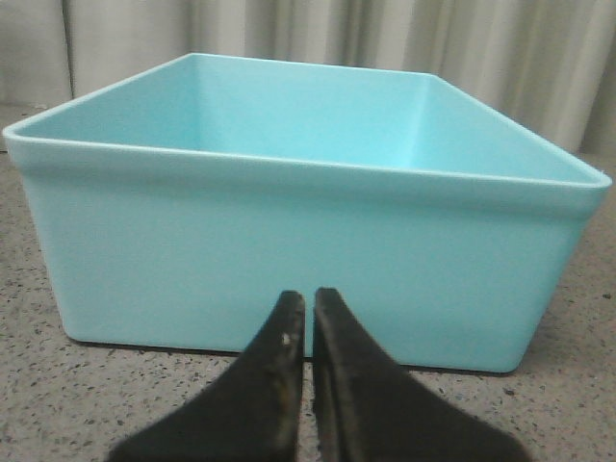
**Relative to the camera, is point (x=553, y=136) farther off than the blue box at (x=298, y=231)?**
Yep.

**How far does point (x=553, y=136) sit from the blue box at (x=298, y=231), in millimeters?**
593

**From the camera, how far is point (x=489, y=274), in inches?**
7.9

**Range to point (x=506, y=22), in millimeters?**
599

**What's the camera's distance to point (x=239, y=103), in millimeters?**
471

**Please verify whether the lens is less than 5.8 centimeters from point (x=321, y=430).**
Nope.

